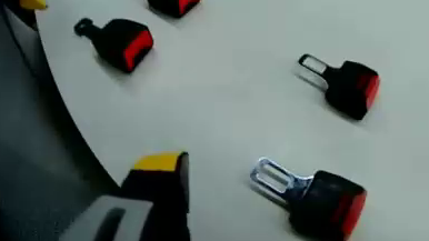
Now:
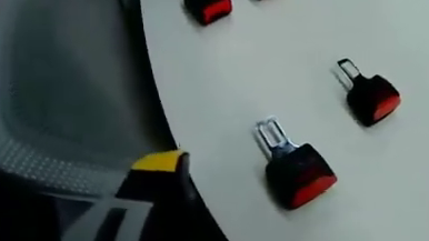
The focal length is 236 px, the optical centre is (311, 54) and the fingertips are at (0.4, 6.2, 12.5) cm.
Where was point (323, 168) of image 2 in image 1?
[352, 188]
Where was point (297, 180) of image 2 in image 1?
[335, 217]
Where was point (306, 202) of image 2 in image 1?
[350, 233]
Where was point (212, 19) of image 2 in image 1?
[136, 61]
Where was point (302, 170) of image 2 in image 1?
[333, 203]
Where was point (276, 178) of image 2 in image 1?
[307, 225]
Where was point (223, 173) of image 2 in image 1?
out of view
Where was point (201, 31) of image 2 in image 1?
[128, 81]
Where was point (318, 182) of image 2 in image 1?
[353, 206]
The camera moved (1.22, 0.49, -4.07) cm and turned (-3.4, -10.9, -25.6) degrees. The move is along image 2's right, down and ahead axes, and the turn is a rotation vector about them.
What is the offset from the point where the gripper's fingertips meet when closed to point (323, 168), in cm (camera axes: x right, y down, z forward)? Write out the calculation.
In image 1: (352, 188)
Lens distortion: too large to triangulate
Depth ~ 18.1 cm
Right of the camera ~ 1.1 cm
Down from the camera ~ 9.5 cm
From the fingertips = (right, down, depth) - fingertips = (1.1, 9.5, 18.1) - (0.4, 6.2, 12.5) = (0.7, 3.3, 5.6) cm
Between the fingers? no
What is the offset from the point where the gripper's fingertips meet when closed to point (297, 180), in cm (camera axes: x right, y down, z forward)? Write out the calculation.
In image 1: (335, 217)
Lens distortion: too large to triangulate
Depth ~ 17.0 cm
Right of the camera ~ -1.1 cm
Down from the camera ~ 10.1 cm
From the fingertips = (right, down, depth) - fingertips = (-1.1, 10.1, 17.0) - (0.4, 6.2, 12.5) = (-1.5, 3.9, 4.5) cm
Between the fingers? no
